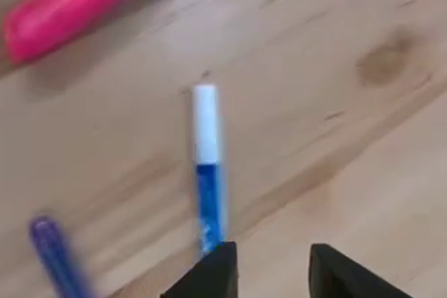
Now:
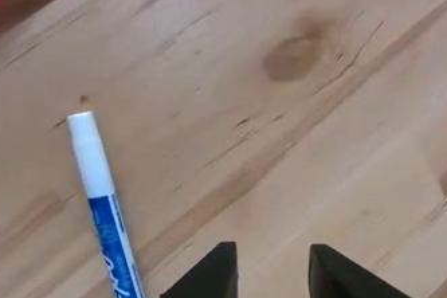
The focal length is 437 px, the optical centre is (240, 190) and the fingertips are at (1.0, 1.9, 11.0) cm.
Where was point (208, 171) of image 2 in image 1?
[297, 156]
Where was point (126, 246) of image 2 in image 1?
[222, 213]
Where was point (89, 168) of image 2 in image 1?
[201, 137]
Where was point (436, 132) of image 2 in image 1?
out of view
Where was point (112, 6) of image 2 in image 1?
out of view
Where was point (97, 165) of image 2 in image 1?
[209, 135]
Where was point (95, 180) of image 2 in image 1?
[205, 148]
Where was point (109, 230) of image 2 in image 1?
[210, 195]
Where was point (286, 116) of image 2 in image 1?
[368, 117]
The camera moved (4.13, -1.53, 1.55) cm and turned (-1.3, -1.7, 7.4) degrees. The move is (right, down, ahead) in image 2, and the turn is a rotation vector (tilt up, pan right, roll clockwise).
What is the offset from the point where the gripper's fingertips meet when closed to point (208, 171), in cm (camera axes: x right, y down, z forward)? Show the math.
Same point in image 1: (297, 156)
Lens distortion: small
Without the rotation = (297, 156) rotated by (1.3, 1.7, -7.4) degrees = (305, 138)
Parallax in x = 305 - 208 = 97 px
Pixels from centre = 305 - 240 = 65 px
Depth = (focal length · move right - pixels from centre · move ahead) / parallax = (437 · 4.13 - 65 · 1.55) / 97 = (1804.81 - 100.75) / 97 = 1704.06 / 97 = 17.6 cm
Right of the camera = (x - centre x) · depth / focal length = (208 - 240) · 17.6 / 437 = -1.3 cm
Down from the camera = (y - centre y) · depth / focal length = (171 - 190) · 17.6 / 437 = -0.8 cm
Offset = (right, down, depth) - fingertips = (-1.3, -0.8, 17.6) - (1.0, 1.9, 11.0) = (-2.3, -2.7, 6.6) cm
Between the fingers? no
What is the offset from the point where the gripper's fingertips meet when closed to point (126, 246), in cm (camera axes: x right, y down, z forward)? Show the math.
Same point in image 1: (222, 213)
Lens distortion: small
Without the rotation = (222, 213) rotated by (1.3, 1.7, -7.4) degrees = (237, 204)
Parallax in x = 237 - 126 = 111 px
Pixels from centre = 237 - 240 = -3 px
Depth = (focal length · move right - pixels from centre · move ahead) / parallax = (437 · 4.13 - (-3) · 1.55) / 111 = (1804.81 - (-4.65)) / 111 = 1809.46 / 111 = 16.3 cm
Right of the camera = (x - centre x) · depth / focal length = (126 - 240) · 16.3 / 437 = -4.3 cm
Down from the camera = (y - centre y) · depth / focal length = (246 - 190) · 16.3 / 437 = 2.1 cm
Offset = (right, down, depth) - fingertips = (-4.3, 2.1, 16.3) - (1.0, 1.9, 11.0) = (-5.3, 0.2, 5.3) cm
Between the fingers? no
